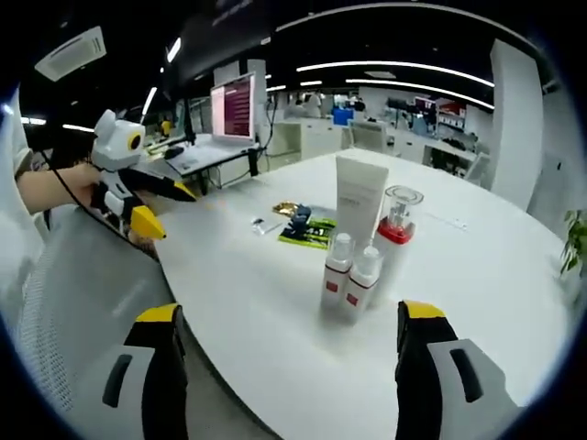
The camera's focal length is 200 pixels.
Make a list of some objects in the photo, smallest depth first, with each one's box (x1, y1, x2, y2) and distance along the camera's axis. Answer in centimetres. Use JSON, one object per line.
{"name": "small white bottle", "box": [341, 245, 382, 324], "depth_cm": 18.1}
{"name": "white squeeze tube", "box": [336, 156, 388, 246], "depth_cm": 19.7}
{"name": "small white bottle", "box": [321, 233, 354, 310], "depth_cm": 20.2}
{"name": "white plastic wrapper", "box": [251, 218, 282, 236], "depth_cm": 43.4}
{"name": "gold snack wrapper", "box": [272, 201, 298, 217], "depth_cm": 49.6}
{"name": "computer monitor", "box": [211, 73, 255, 140], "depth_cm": 57.9}
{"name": "black computer mouse", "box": [164, 147, 184, 160], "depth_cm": 62.7}
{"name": "white office chair", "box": [349, 120, 388, 154], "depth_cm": 181.8}
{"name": "blue box", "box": [333, 108, 354, 126], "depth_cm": 246.8}

